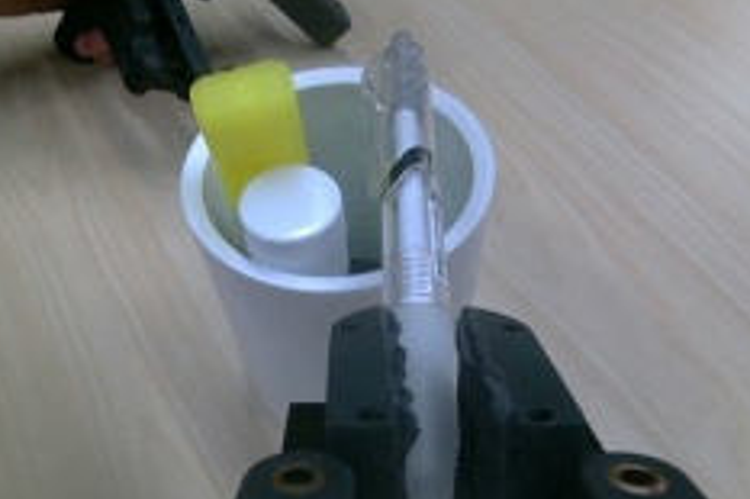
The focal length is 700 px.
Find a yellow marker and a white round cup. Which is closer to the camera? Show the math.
Yellow marker: pixel (252, 120), depth ≈ 16.2 cm
White round cup: pixel (284, 326), depth ≈ 18.5 cm
Comparison: 16.2 < 18.5
Answer: yellow marker
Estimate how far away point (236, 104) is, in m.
0.16
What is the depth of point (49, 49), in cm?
39.0
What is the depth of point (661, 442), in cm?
24.2
